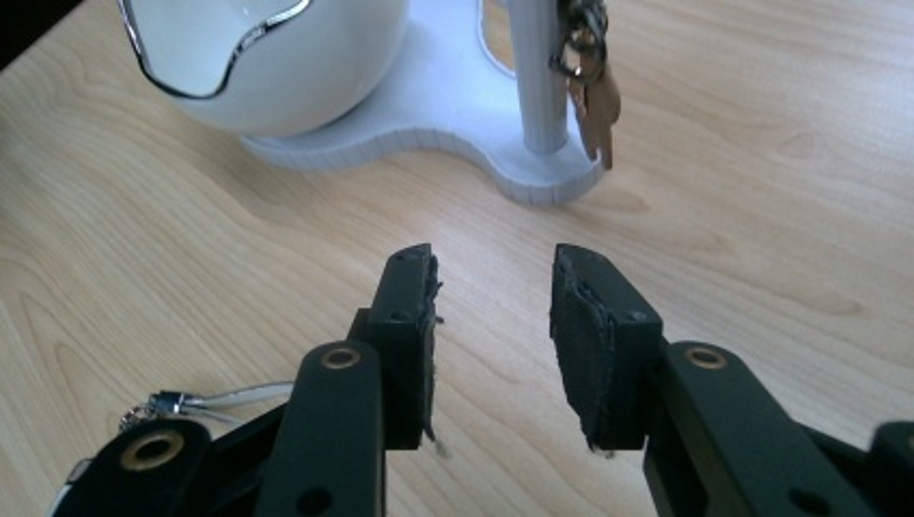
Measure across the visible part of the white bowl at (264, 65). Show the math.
Physical size ≈ 11.0 cm
Edges: (141, 67), (386, 67)
Size in pixels = 386 − 141 = 245 px
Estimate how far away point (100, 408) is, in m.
0.223
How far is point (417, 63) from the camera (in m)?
0.250
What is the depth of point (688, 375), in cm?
6.5
